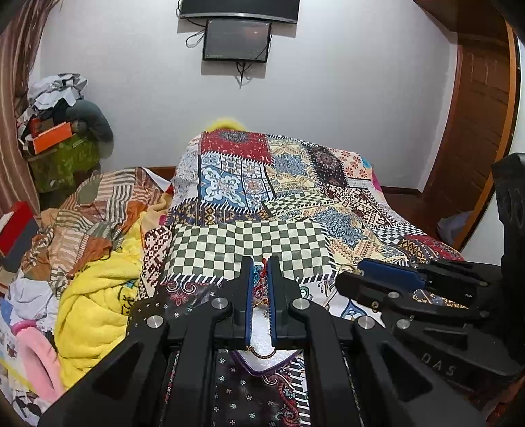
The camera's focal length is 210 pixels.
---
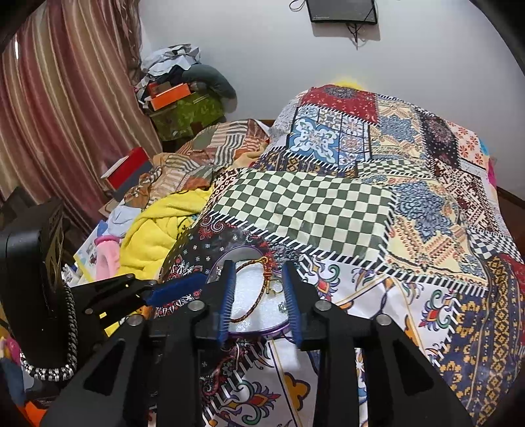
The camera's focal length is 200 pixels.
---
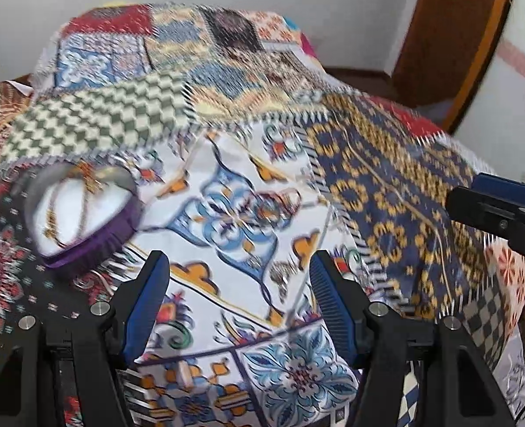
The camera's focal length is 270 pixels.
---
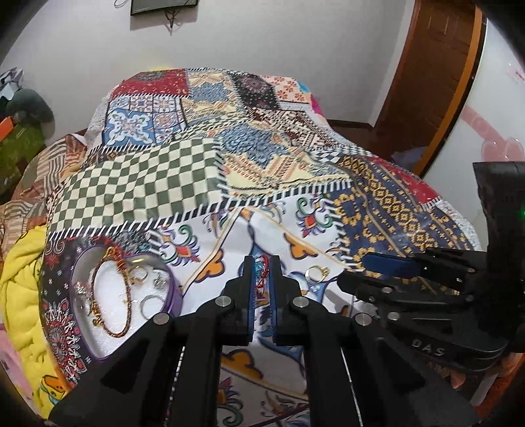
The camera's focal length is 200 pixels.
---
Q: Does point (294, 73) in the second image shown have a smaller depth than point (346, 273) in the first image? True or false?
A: false
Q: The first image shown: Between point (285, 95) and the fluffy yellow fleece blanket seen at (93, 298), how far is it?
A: approx. 1441mm
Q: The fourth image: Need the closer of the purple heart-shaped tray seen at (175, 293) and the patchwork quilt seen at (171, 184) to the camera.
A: the purple heart-shaped tray
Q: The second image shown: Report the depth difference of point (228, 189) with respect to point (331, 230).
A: approx. 93mm
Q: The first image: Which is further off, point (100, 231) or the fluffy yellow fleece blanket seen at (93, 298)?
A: point (100, 231)
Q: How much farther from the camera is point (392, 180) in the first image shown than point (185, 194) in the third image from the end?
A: 1396mm
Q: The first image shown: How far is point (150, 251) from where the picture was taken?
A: approx. 340mm
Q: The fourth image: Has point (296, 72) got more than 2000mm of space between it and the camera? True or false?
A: false
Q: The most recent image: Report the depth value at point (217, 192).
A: approx. 200mm
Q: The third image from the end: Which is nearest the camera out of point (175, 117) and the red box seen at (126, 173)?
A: the red box seen at (126, 173)
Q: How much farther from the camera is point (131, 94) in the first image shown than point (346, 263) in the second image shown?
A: 844mm
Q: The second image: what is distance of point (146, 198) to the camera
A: approx. 672mm
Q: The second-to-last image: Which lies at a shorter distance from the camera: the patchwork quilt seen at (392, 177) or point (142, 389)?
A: point (142, 389)
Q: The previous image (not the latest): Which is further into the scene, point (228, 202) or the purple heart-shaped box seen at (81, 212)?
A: point (228, 202)
